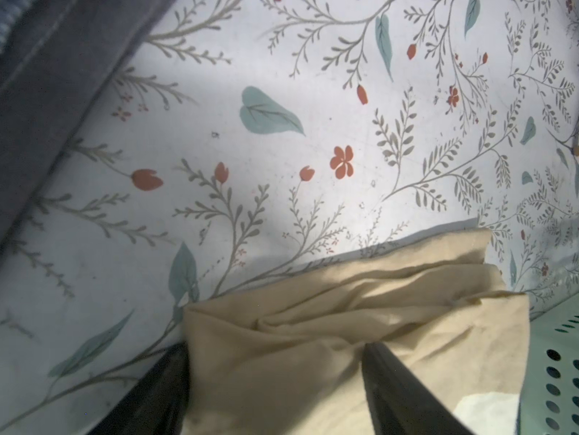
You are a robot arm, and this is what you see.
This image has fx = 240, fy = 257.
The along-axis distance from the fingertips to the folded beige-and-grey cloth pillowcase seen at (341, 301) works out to 3 cm.
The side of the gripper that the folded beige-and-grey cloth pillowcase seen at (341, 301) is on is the right.
